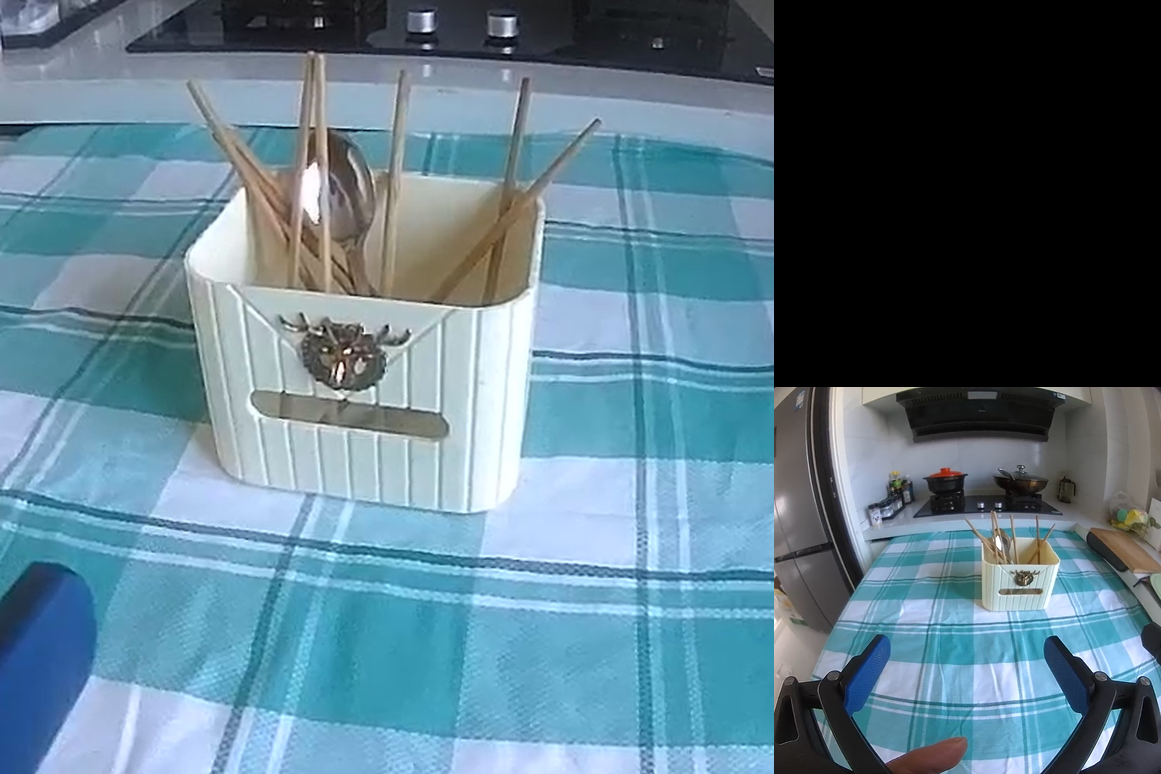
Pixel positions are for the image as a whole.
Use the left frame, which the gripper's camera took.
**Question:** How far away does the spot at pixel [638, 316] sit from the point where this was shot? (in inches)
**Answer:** about 22in

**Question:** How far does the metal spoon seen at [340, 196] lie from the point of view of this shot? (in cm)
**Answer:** about 46cm

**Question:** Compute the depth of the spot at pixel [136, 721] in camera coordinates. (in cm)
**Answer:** about 34cm

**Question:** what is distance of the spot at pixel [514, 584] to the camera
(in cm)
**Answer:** about 40cm

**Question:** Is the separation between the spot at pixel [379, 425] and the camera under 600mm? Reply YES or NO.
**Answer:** YES

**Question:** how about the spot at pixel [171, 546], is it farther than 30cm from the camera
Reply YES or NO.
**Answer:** YES

